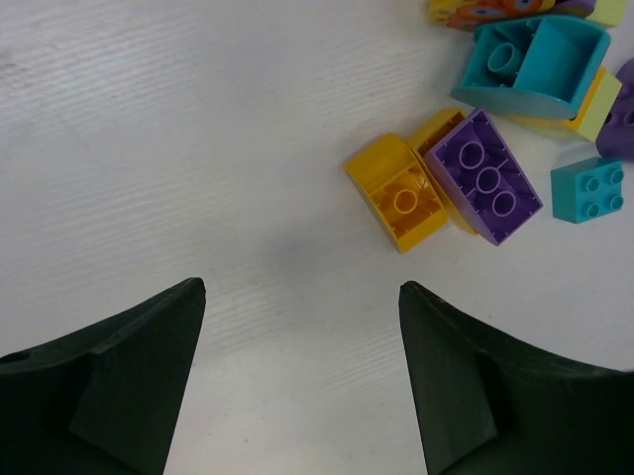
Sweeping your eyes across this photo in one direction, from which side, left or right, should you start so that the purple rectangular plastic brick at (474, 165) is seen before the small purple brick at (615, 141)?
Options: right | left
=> left
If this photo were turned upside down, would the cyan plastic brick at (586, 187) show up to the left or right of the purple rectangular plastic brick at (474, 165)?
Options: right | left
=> left
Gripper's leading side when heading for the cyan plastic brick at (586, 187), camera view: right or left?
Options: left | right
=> right
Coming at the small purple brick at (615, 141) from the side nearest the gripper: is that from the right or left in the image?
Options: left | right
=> left
